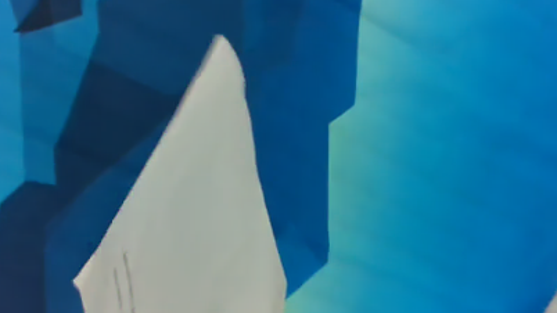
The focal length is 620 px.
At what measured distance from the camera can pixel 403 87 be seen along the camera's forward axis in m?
0.611

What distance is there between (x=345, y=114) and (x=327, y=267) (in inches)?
6.13

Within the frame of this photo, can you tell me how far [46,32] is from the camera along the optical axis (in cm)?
50.5

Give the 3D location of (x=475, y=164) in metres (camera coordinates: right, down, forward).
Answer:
(0.206, 0.008, 0.653)

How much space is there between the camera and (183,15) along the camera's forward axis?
53.5cm

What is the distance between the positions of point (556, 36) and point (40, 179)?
1.709 feet

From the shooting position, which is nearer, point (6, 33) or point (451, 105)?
point (6, 33)

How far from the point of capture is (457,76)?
2.055 ft

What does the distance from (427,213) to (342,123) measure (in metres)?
0.139

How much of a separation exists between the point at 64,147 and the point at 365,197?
0.286 metres

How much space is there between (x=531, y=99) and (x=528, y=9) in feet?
0.302

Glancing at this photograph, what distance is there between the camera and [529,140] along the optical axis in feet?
2.190

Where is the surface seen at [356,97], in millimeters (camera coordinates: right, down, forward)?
(75, -56, 598)

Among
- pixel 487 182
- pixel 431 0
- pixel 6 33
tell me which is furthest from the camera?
pixel 487 182

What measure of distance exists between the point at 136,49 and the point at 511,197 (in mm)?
421

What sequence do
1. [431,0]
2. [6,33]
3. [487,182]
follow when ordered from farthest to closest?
[487,182] > [431,0] > [6,33]

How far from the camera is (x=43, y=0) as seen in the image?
500mm

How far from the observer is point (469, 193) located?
65.8 centimetres

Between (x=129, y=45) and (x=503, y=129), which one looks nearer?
(x=129, y=45)

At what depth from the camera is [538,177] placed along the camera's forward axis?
68.0 centimetres

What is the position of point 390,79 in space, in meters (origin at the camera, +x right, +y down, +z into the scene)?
(0.108, -0.074, 0.605)

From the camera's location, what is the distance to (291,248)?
0.610 m
